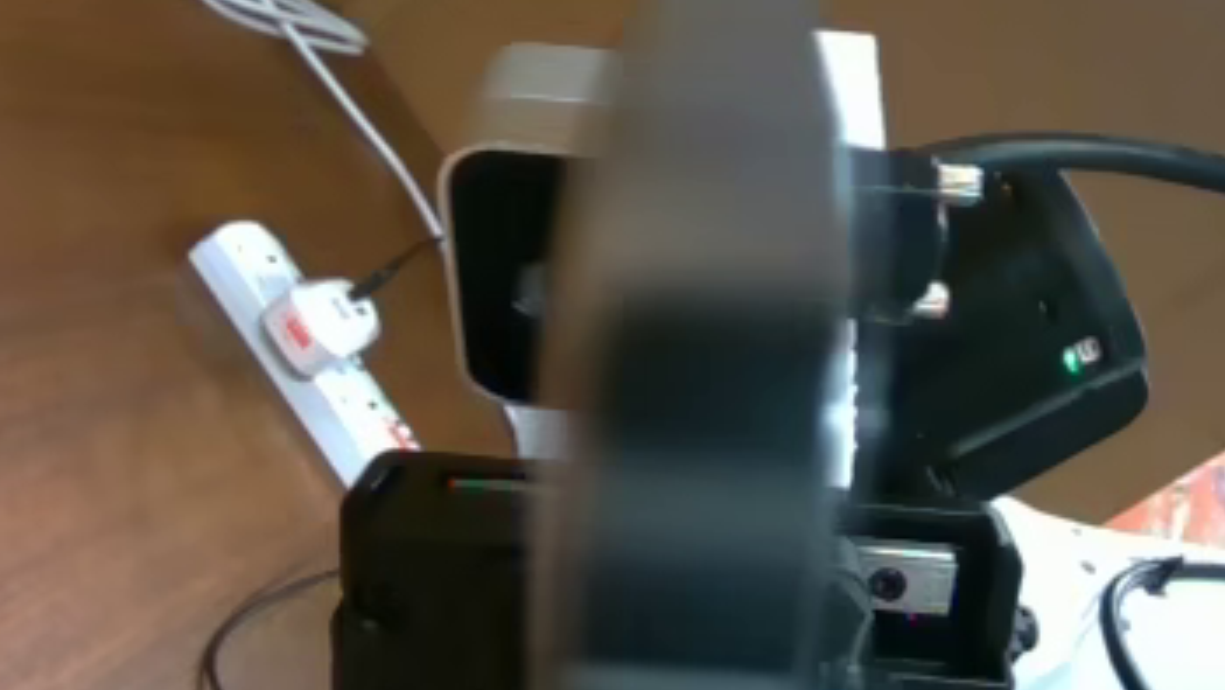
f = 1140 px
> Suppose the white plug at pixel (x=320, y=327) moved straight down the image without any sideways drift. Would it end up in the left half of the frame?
yes
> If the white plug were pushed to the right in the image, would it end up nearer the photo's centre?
yes
